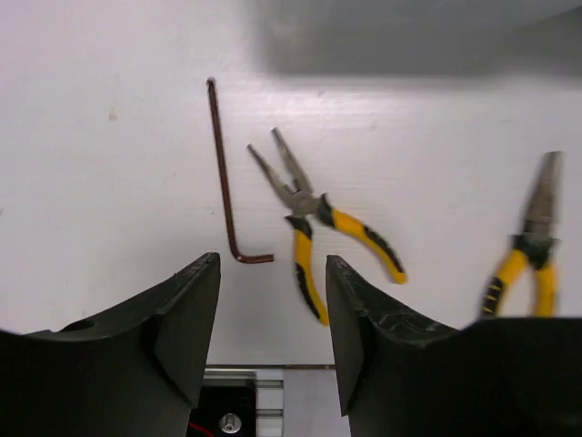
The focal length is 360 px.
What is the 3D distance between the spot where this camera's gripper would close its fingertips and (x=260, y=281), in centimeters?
15.2

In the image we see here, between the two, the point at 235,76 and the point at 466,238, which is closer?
the point at 235,76

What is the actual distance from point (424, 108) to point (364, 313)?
0.237 metres

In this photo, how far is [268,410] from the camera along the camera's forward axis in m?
0.320

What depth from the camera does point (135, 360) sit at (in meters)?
0.068

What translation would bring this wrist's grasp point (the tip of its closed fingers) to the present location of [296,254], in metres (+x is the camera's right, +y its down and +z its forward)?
(0.015, 0.009, 0.134)

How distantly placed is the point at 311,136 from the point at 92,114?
0.554 ft

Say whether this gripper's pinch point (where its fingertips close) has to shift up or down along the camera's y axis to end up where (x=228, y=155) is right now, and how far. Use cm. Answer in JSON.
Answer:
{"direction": "up", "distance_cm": 6.9}

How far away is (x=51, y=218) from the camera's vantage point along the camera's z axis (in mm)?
286

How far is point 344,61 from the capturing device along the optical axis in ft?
0.875

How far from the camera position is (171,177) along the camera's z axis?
281 millimetres

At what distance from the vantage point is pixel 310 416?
0.321 metres

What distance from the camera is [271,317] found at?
0.303 meters

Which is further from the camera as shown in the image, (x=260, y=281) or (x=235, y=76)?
(x=260, y=281)

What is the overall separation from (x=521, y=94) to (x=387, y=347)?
0.973 feet

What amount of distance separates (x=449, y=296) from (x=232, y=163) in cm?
21.3

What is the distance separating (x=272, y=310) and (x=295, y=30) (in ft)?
0.724

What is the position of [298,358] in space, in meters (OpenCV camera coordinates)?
(0.013, 0.119, 0.311)

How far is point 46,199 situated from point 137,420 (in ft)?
0.884

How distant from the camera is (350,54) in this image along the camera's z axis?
0.266m

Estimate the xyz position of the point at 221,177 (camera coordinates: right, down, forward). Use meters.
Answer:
(-0.049, -0.034, 0.280)

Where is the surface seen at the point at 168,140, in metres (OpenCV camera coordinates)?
(-0.089, -0.063, 0.275)

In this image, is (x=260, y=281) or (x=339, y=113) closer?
(x=339, y=113)

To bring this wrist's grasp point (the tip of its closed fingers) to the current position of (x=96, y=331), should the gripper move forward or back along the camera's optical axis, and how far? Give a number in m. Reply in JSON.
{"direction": "back", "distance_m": 0.081}

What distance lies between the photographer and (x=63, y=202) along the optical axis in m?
0.283
